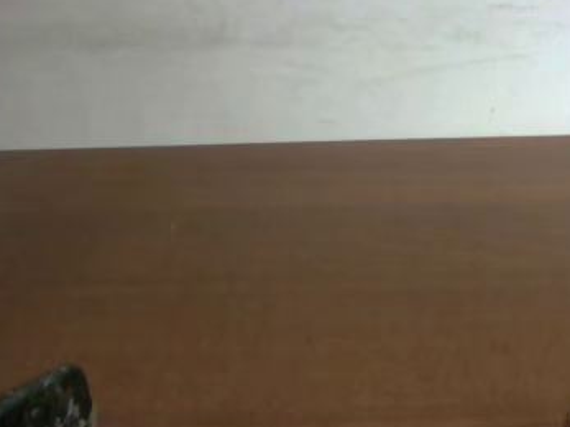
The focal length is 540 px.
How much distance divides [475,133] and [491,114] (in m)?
0.029

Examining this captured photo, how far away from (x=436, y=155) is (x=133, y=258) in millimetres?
321

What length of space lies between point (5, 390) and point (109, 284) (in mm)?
103

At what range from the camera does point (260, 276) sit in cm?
41.3

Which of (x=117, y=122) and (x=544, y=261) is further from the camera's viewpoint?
(x=117, y=122)

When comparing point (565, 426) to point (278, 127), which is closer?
point (565, 426)

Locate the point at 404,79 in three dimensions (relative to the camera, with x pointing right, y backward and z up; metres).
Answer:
(0.132, -0.574, 0.147)

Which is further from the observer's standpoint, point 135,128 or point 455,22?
point 135,128

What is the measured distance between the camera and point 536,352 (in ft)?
1.026

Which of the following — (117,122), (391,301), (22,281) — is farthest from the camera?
(117,122)

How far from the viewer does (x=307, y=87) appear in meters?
0.596

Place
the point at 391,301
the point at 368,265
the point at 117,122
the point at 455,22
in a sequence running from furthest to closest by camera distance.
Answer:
the point at 117,122, the point at 455,22, the point at 368,265, the point at 391,301

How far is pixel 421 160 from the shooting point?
1.821 feet

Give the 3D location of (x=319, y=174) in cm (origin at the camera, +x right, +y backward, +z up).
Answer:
(3.7, -55.1, 4.0)

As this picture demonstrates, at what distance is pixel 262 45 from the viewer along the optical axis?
579 millimetres

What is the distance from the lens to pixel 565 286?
14.20 inches

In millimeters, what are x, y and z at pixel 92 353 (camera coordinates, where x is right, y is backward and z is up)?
(-122, -362, -90)

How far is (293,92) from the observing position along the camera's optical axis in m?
0.600

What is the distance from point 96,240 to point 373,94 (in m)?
0.320

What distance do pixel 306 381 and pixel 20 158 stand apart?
1.624ft

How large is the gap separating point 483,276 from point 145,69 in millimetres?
431

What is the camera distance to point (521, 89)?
55.9cm

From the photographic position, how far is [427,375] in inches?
12.19
